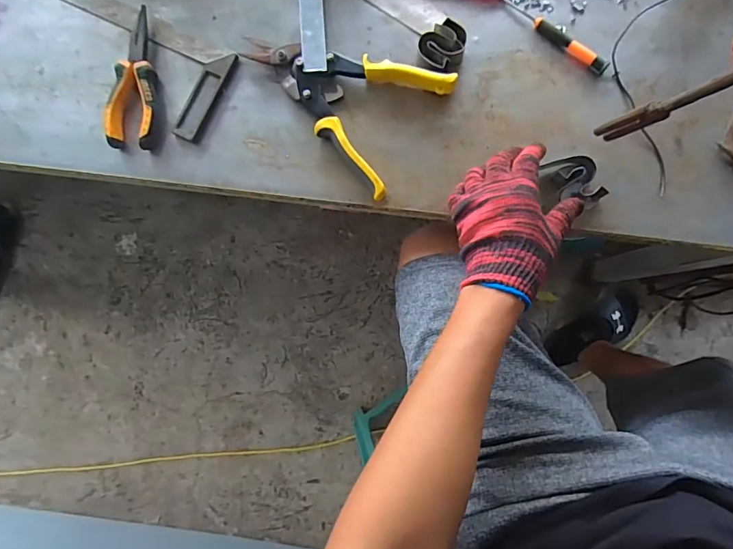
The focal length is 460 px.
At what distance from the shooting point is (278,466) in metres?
1.231

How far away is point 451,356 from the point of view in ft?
1.207

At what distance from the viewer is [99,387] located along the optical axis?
4.261ft

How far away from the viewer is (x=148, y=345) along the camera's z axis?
4.264 ft

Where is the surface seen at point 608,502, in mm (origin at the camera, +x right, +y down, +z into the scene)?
(221, 208, 404)

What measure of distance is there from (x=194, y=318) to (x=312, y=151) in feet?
2.908

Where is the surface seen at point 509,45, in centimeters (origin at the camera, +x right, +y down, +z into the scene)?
(16.4, -26.1, 51.4)

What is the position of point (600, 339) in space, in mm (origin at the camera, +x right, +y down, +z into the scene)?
(575, 160, 1087)

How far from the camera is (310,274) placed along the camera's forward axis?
127.2cm

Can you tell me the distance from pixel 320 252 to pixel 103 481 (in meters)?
0.822

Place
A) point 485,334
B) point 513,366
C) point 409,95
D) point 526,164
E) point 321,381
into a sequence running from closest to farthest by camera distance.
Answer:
point 485,334, point 526,164, point 513,366, point 409,95, point 321,381

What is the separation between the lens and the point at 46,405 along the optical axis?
1.297m

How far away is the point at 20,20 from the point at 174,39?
0.594ft

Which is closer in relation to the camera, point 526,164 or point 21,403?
point 526,164

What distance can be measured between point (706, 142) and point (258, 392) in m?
1.118

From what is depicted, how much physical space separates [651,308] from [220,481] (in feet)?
4.080

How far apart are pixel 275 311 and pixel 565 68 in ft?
3.132

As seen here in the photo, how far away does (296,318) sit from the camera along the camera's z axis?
126.0 cm

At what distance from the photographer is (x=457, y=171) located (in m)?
0.506

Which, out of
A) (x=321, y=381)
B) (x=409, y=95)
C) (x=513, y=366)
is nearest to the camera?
(x=513, y=366)

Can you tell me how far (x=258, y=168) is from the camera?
52.4 centimetres

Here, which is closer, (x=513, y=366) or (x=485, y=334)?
(x=485, y=334)

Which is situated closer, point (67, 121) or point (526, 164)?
point (526, 164)
